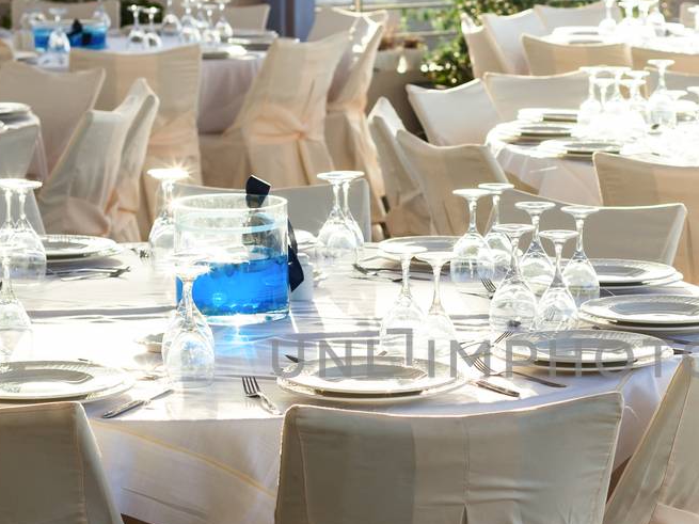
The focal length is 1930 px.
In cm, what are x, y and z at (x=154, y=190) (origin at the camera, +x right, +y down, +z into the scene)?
(-79, -29, 803)

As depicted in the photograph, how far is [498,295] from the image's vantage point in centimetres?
359

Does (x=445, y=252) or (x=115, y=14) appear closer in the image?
(x=445, y=252)

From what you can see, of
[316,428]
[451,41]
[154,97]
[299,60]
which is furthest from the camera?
[451,41]

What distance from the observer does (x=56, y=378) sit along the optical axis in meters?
3.22

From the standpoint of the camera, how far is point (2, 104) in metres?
6.91

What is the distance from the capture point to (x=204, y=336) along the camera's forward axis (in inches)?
129

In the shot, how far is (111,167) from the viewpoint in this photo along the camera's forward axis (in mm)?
6315

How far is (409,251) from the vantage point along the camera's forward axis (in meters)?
3.96

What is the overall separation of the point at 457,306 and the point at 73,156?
2.59 metres

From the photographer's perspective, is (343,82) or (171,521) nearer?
(171,521)

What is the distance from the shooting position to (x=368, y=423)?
8.62 feet

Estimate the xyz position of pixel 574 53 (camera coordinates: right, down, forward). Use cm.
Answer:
(99, -92, 850)

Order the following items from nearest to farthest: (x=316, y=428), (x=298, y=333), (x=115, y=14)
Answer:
(x=316, y=428) < (x=298, y=333) < (x=115, y=14)

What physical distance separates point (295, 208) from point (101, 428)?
80.9 inches

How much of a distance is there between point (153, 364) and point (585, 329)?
0.83 m

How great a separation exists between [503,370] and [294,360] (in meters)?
0.37

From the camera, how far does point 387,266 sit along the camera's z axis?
423cm

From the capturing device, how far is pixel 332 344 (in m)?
3.52

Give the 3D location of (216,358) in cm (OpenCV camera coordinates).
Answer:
(-23, 17, 344)

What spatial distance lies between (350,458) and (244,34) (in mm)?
7417

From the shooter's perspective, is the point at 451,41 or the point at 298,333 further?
the point at 451,41

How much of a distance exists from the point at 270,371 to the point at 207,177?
552 centimetres
